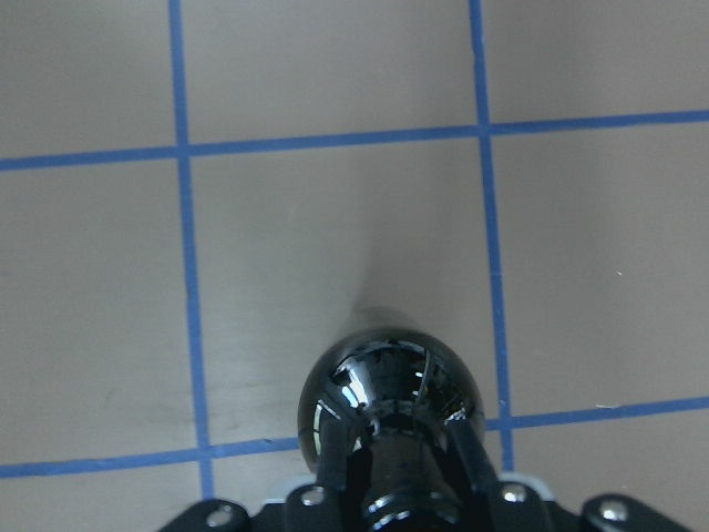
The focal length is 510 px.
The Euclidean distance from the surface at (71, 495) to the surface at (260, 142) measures 33 cm.
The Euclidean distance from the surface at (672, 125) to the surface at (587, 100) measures 8 cm.
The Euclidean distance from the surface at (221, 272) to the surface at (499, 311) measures 23 cm.
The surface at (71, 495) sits 41 cm from the camera.
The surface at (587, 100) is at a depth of 44 cm.
